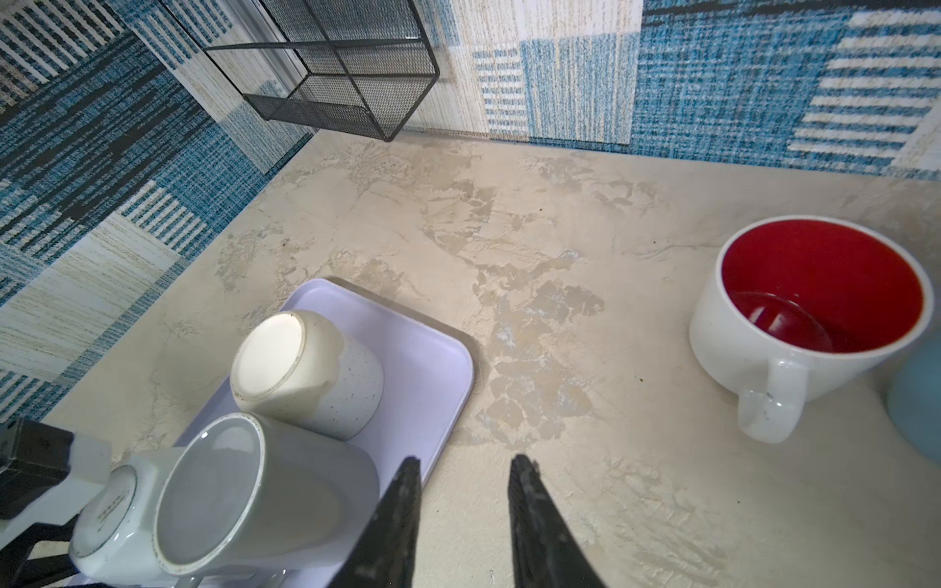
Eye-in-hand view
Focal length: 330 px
For someone standing opposite the camera and facing it, is the white six-sided mug located at column 111, row 513 to their right or left of the cream speckled mug located at column 305, row 371? right
Which direction, left or right in the image, do you nudge the white six-sided mug located at column 111, row 513 to move it nearer the cream speckled mug located at column 305, row 371? right
